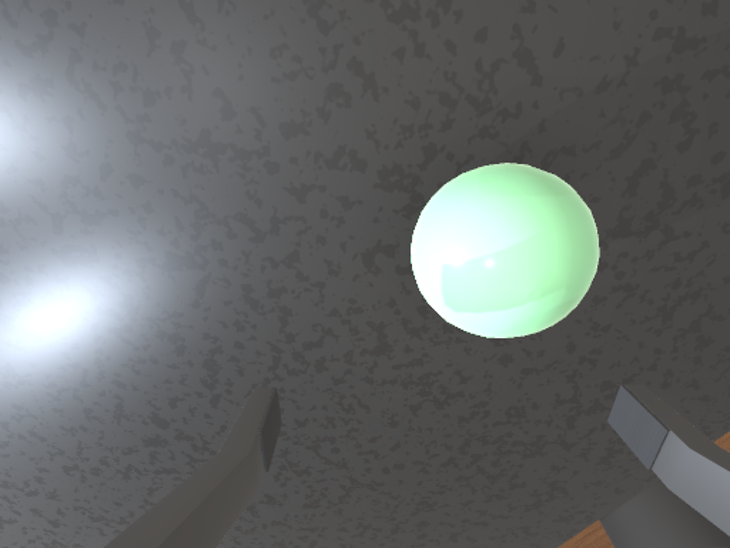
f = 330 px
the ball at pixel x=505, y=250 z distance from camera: 9.9 centimeters.
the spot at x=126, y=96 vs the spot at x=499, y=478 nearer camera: The spot at x=126, y=96.
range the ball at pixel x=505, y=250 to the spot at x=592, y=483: 25.8 centimeters.
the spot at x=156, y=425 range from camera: 22.6 centimeters.
